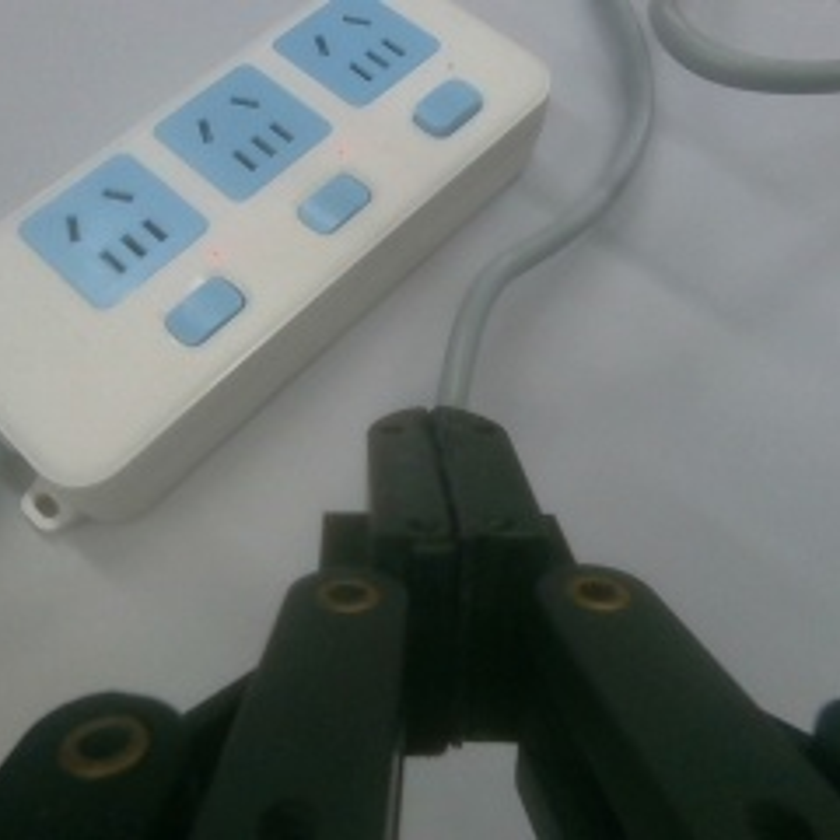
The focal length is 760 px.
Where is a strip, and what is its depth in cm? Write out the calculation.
Location: (236, 246)
Edge pixels: (154, 114), (326, 344)
Apparent size = √((326 - 154)² + (344 - 114)²) = 287 px
Real size ≈ 7.4 cm
Depth = focal length · real size / apparent size = 760 · 7.4 / 287 = 19.6 cm
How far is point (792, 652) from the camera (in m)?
0.177
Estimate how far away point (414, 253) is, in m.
0.204
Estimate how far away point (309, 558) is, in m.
0.182
